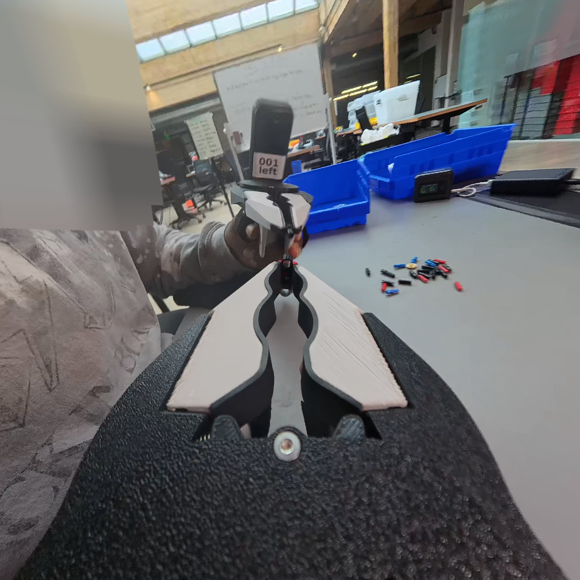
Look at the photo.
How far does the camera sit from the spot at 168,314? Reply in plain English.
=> I'd say 0.42 m.
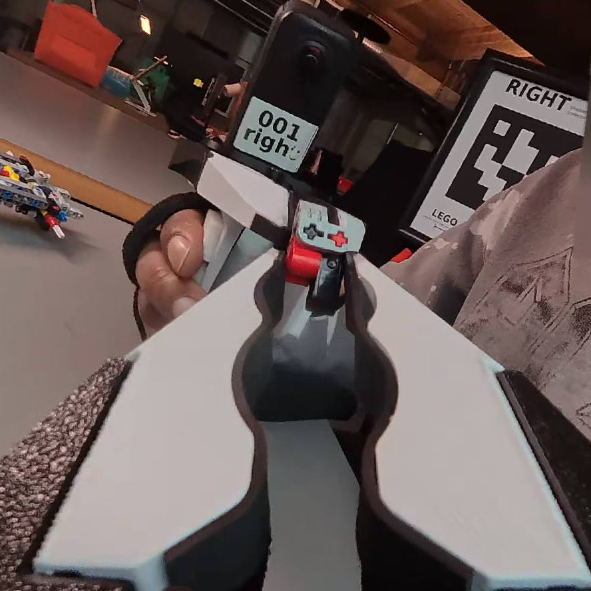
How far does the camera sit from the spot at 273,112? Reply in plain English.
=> I'd say 0.29 m.
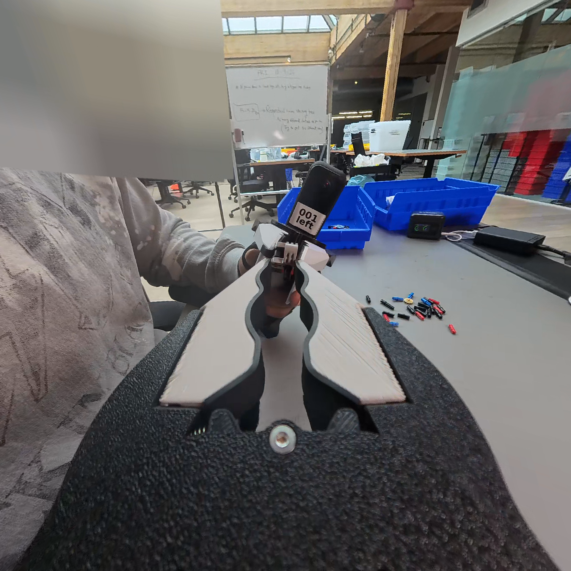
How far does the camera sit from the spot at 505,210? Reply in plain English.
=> I'd say 3.29 m.
